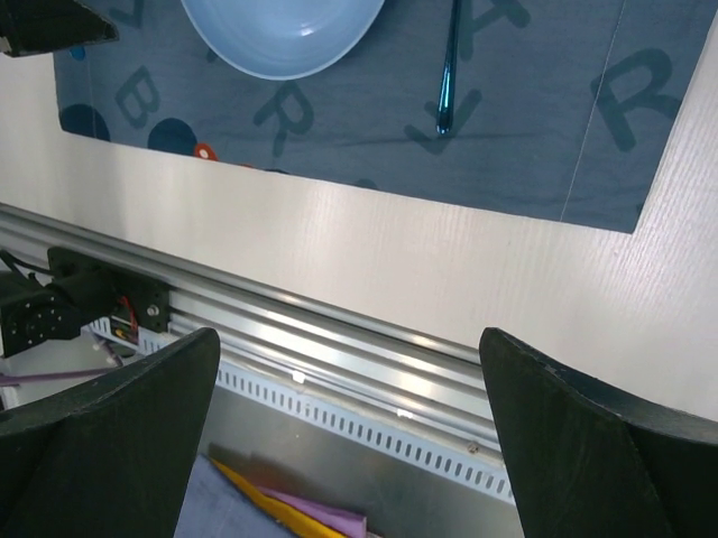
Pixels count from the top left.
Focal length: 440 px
Operator: Not the pixel distance, the real one: how far is point (79,90) from point (479,370)? Roughly is fine. Write numbers in words.
Robot: Five hundred eight millimetres
Operator: Not the pixel distance, the real one: how far is point (347,333) from point (498,203)? Roughly is fine. Write numbers in words.
Robot: One hundred ninety-seven millimetres
Operator: Not the pixel distance, the real one: how far is point (683,435) from point (399,491)? Roughly is fine. Write numbers in words.
Robot: Four hundred seventy-six millimetres
Operator: I want the one farther from the camera, point (683,435) or point (79,90).
Robot: Point (79,90)
Operator: From where the camera is, is point (479,370) the more distant one compared to point (399,491)? Reply YES or NO.
Robot: NO
